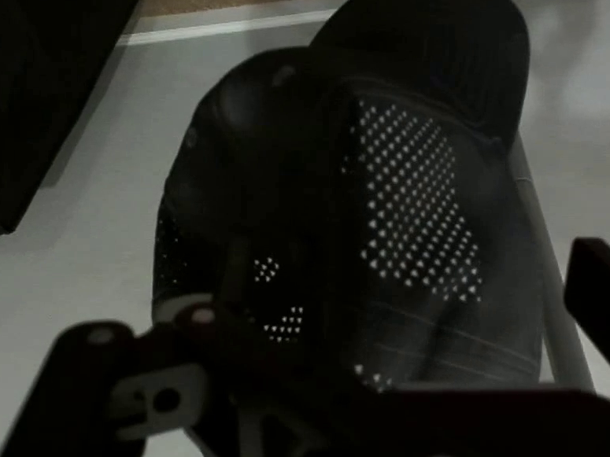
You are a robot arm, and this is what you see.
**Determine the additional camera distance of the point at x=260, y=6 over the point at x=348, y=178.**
1.085 m more distance.

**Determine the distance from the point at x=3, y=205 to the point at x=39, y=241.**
Approximately 0.147 m.

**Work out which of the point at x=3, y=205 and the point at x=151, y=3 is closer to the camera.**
The point at x=3, y=205 sits closer.

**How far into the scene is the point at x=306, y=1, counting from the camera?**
1.229 m from the camera.

